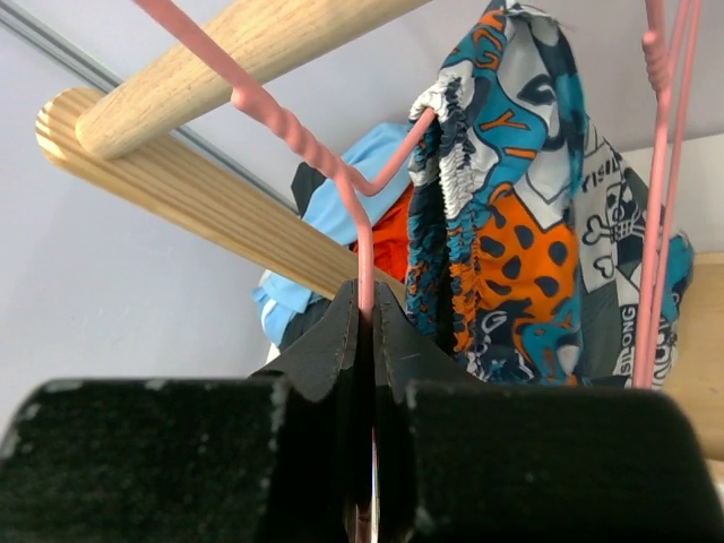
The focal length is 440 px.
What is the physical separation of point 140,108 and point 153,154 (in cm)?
6.0

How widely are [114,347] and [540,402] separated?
84.1 centimetres

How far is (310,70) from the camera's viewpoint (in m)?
0.594

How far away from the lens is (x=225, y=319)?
0.921m

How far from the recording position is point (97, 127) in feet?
0.651

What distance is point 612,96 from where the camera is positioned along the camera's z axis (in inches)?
20.87

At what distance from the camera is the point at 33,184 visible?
2.212ft

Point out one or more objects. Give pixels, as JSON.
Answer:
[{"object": "pink hanger", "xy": [339, 181]}, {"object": "shorts", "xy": [520, 227]}]

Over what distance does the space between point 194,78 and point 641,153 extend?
0.617 metres

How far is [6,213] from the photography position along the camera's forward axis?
25.30 inches

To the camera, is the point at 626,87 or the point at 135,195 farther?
the point at 626,87

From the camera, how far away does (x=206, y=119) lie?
2.388 ft

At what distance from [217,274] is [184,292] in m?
0.085

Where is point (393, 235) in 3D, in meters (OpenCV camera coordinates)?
(0.039, -0.054, 0.659)

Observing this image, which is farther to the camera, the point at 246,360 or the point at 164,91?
the point at 246,360

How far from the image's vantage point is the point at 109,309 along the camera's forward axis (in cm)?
74.1

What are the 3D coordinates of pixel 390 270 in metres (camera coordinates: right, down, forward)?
(0.036, -0.002, 0.650)

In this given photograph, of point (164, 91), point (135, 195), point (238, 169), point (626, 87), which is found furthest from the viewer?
point (238, 169)
